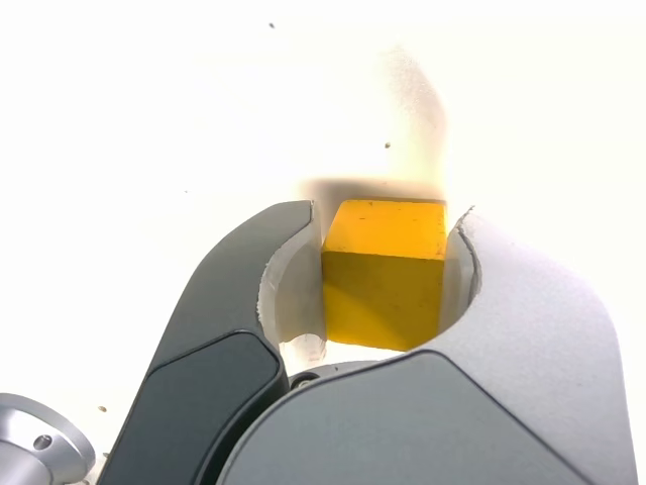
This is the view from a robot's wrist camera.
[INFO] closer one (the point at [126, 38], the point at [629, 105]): The point at [629, 105]
